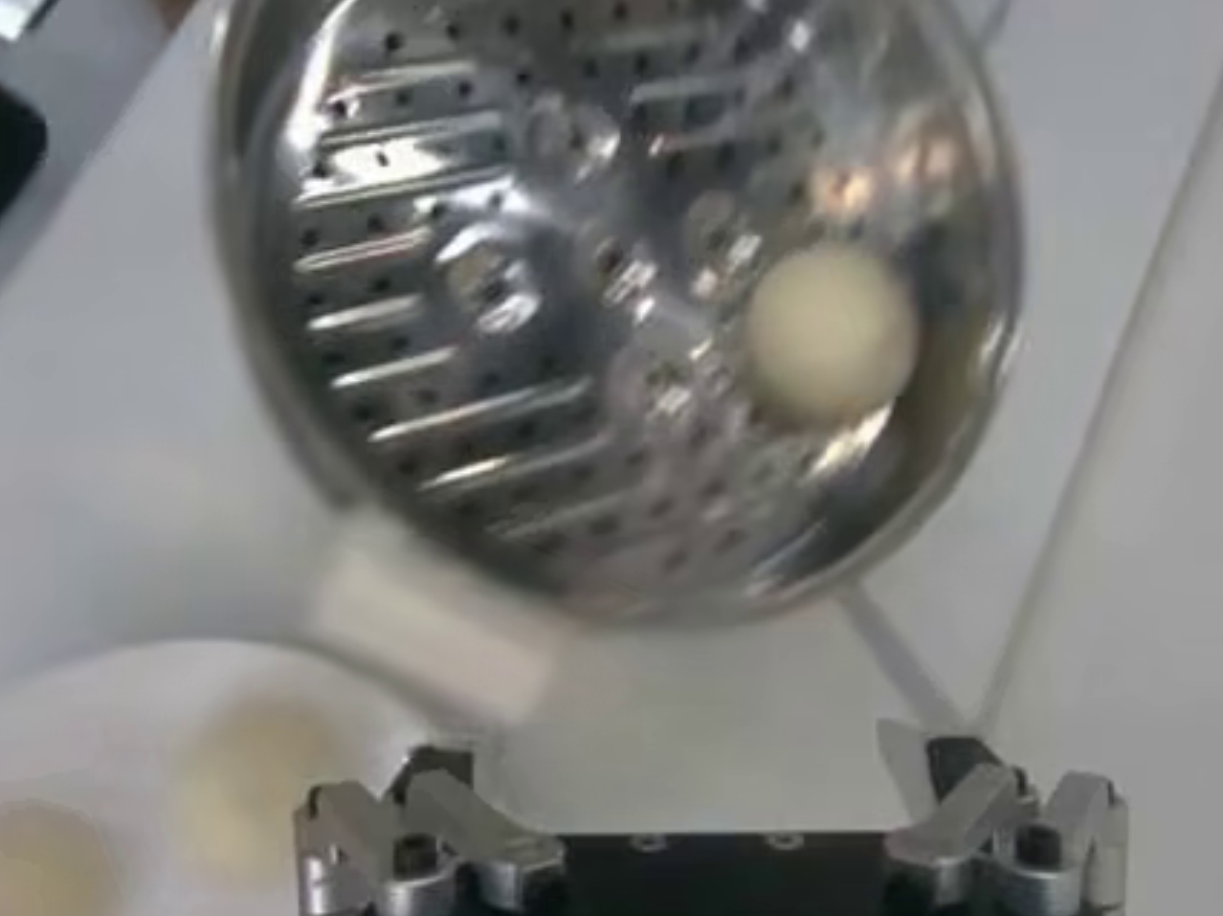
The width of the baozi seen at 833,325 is 7 cm.
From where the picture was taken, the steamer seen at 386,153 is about 36 cm away.
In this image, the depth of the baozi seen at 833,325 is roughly 38 cm.
